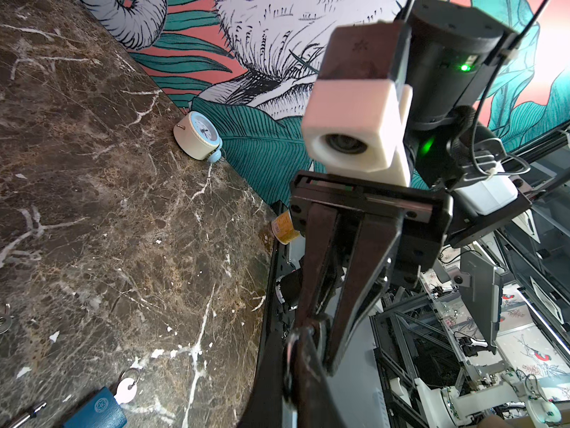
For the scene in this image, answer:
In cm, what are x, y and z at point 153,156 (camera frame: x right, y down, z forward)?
(-23.4, -9.5, 42.7)

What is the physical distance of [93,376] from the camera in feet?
0.775

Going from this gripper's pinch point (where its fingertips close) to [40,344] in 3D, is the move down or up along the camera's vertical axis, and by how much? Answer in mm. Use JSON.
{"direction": "down", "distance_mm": 60}

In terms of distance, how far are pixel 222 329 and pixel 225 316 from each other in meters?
0.020

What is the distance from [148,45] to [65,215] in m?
0.476

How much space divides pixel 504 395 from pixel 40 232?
117.7 centimetres

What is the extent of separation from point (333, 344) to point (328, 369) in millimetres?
11

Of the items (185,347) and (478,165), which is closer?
(478,165)

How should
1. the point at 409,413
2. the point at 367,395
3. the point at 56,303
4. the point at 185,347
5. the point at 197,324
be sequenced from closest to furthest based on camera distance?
the point at 56,303
the point at 185,347
the point at 197,324
the point at 367,395
the point at 409,413

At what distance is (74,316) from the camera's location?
0.244 metres

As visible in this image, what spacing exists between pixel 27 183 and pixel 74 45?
0.919 feet

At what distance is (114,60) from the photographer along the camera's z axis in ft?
1.513

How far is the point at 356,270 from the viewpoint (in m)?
0.130

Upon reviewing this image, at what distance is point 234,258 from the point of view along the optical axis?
47.5 centimetres

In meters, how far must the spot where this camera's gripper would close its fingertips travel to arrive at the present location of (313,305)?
0.042

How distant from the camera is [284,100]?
0.606 metres

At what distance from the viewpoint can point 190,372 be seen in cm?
30.7

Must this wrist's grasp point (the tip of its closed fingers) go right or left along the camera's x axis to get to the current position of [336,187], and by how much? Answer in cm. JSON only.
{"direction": "right", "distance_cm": 3.4}

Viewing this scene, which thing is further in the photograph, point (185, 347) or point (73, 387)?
point (185, 347)

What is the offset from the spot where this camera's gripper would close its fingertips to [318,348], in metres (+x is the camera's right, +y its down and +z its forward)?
(0.016, 0.012, 0.021)

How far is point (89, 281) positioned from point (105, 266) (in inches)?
0.87

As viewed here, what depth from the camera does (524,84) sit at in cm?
55.0

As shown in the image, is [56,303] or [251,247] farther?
[251,247]

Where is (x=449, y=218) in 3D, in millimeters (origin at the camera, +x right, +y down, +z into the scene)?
(95, 2, 137)

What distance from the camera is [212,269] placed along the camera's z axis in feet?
1.363

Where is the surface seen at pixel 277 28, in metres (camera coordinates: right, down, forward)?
(-0.017, -0.388, 0.526)

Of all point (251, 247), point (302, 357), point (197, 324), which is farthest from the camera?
point (251, 247)
